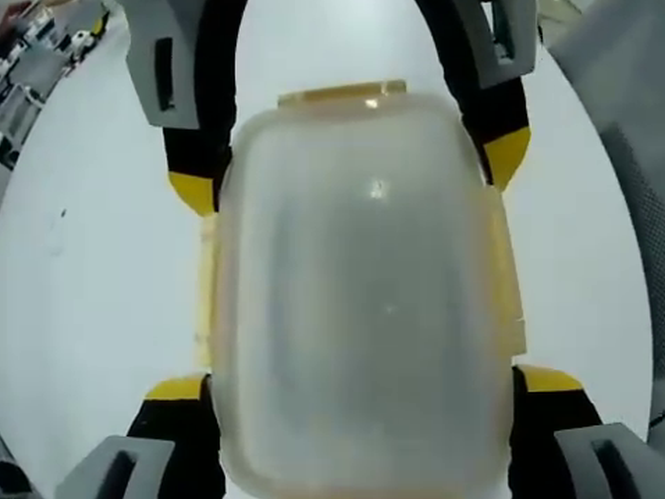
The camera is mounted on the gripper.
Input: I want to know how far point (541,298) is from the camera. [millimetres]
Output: 149 millimetres.
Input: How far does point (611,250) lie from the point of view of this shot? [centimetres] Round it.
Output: 14 centimetres.
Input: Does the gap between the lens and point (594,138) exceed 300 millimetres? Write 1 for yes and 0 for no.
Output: 0
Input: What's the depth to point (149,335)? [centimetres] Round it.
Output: 19 centimetres.
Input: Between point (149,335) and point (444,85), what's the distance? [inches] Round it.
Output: 12 inches.
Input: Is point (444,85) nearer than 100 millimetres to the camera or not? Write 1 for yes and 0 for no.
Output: 0
